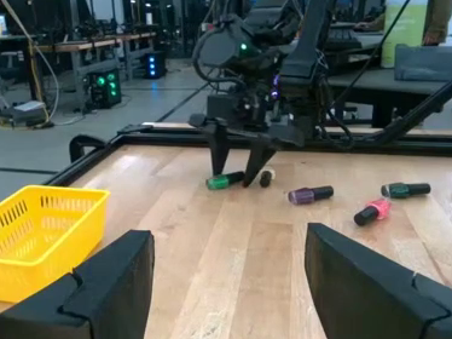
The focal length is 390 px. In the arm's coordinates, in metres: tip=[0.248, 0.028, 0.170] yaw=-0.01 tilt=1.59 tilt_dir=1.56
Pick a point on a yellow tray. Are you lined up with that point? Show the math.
Yellow tray: at (34, 236)
Going straight down, the gripper lands: below the picture
Gap right in the picture ≈ -0.206 m
Gap up in the picture ≈ 0.315 m
Picture right, in the arm's axes = (cos(yaw), sin(yaw)) = (cos(-0.01), sin(-0.01)) = (1.000, -0.010)
Picture up, in the arm's axes = (-sin(yaw), cos(yaw)) = (0.010, 1.000)
Move = gap right × picture right + gap up × picture up = -0.206 × (1.000, -0.010) + 0.315 × (0.010, 1.000) = (-0.203, 0.317) m
Target = tip + move = (0.248, 0.028) + (-0.203, 0.317) = (0.045, 0.345) m
Length of the move = √((-0.203)² + 0.317²) = 0.376 m
Lined up (within 0.02 m)? 0.376 ≥ 0.02, so no
